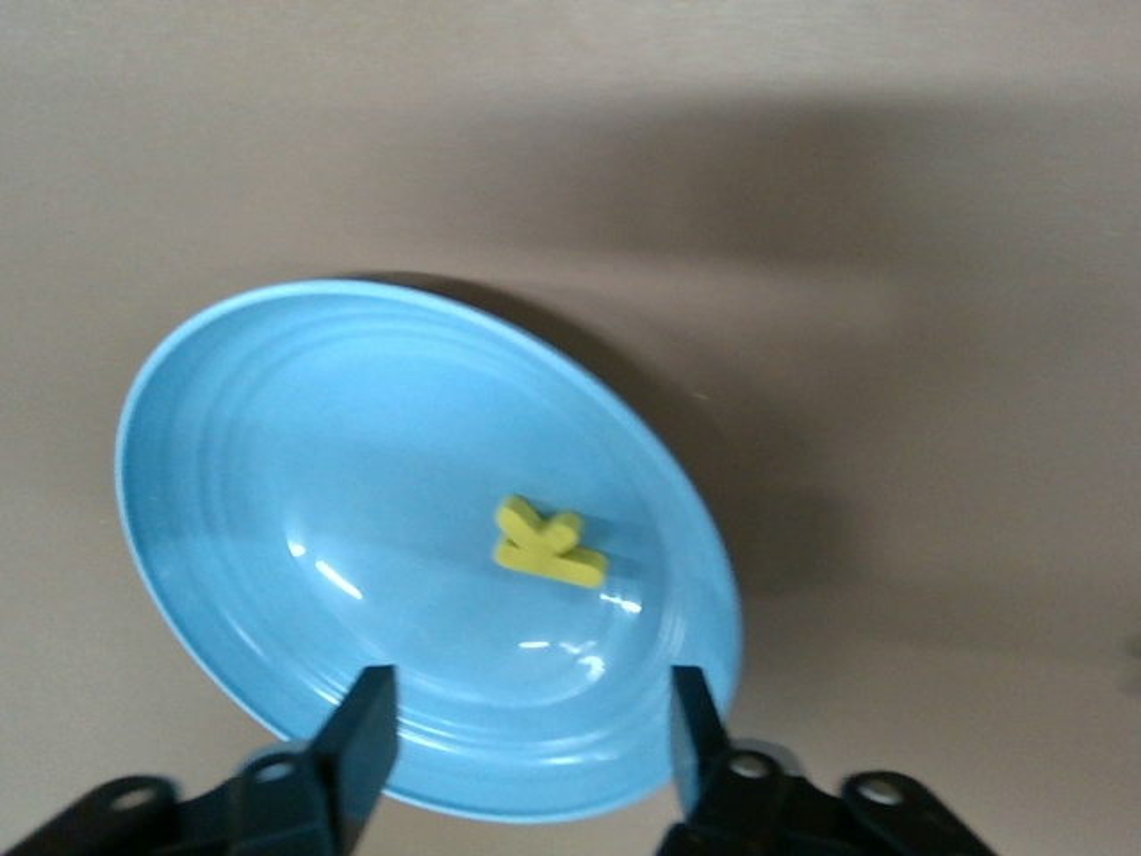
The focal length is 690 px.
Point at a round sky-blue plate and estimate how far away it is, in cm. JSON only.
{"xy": [232, 482], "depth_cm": 22.4}
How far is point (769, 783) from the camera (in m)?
0.108
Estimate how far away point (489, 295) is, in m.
0.184
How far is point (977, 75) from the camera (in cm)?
13.8
